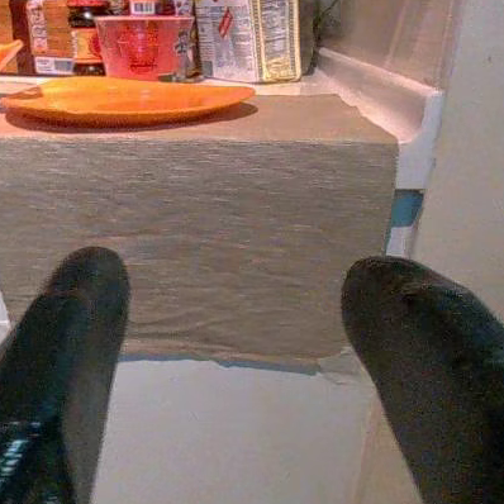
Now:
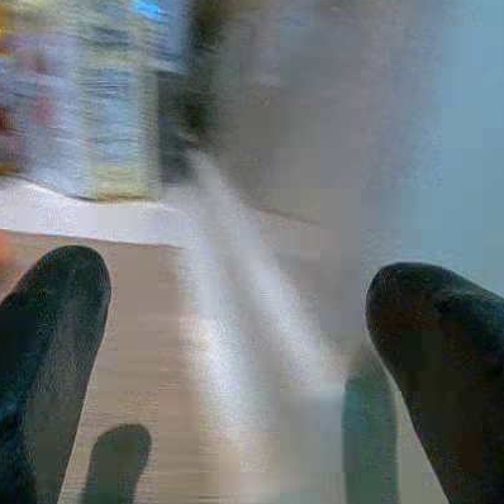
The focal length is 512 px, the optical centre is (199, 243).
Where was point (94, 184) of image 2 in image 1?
[264, 71]
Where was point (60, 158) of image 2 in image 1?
[239, 57]
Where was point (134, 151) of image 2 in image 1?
[288, 46]
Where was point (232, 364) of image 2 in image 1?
[388, 114]
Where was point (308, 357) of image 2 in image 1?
[427, 85]
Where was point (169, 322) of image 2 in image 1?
[349, 112]
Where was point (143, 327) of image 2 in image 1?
[338, 113]
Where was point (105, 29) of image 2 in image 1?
out of view
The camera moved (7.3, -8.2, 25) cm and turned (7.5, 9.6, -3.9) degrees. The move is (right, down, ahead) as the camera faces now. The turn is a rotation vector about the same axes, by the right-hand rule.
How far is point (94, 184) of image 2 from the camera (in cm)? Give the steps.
In image 1: (264, 71)
Lens distortion: small
With the camera's turn undone = (264, 71) rotated by (-7.5, -9.6, 3.9) degrees = (186, 146)
Disparity in x = 186 − 94 = 92 px
Pixels from centre = 186 − 199 = -13 px
Depth = (focal length × move right − pixels from centre × move ahead) / disparity = (512 × 7.3 − (-13) × 25) / 92 = (3737.6 − (-325)) / 92 = 4062.6 / 92 = 44.2 cm
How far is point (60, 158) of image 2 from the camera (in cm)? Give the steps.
In image 1: (239, 57)
Lens distortion: small
With the camera's turn undone = (239, 57) rotated by (-7.5, -9.6, 3.9) degrees = (163, 130)
Disparity in x = 163 − 60 = 103 px
Pixels from centre = 163 − 199 = -36 px
Depth = (focal length × move right − pixels from centre × move ahead) / disparity = (512 × 7.3 − (-36) × 25) / 103 = (3737.6 − (-900)) / 103 = 4637.6 / 103 = 45.0 cm
